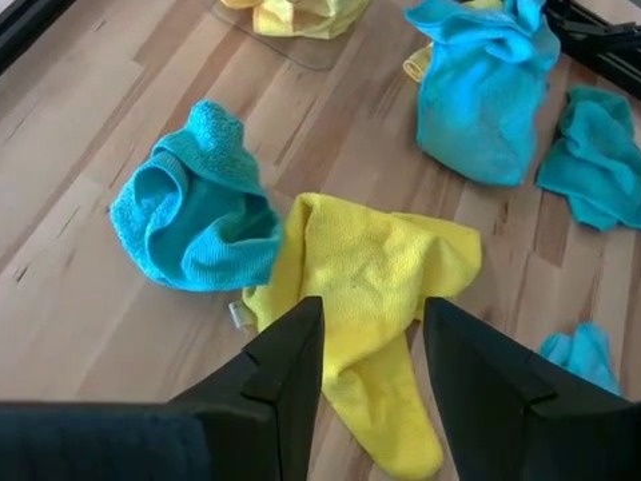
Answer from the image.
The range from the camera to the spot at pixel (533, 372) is six centimetres.
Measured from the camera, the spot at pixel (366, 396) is thirty-three centimetres away.
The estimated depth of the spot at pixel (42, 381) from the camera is thirty centimetres.
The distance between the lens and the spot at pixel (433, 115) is forty-four centimetres.
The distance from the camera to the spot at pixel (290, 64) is forty-four centimetres.
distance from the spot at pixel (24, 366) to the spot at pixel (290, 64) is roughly thirty-five centimetres
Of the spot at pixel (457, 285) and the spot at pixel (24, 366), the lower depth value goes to the spot at pixel (24, 366).
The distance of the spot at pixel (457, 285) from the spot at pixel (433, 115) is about eighteen centimetres.
